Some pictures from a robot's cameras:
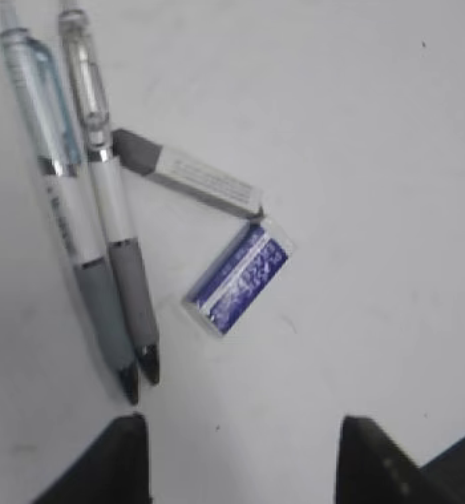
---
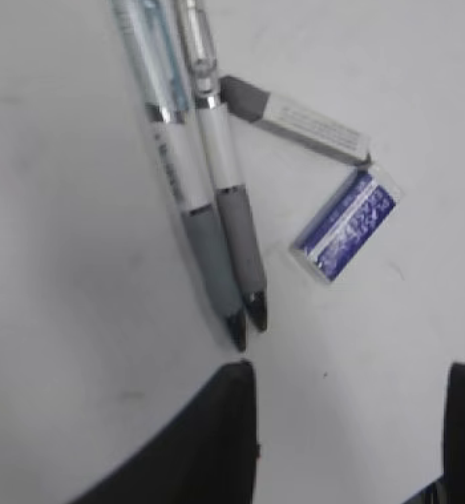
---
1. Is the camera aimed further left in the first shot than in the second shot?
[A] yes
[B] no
[B]
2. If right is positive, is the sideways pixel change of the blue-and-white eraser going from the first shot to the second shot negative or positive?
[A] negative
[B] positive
[B]
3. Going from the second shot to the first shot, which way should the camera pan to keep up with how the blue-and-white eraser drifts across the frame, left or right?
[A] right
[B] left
[B]
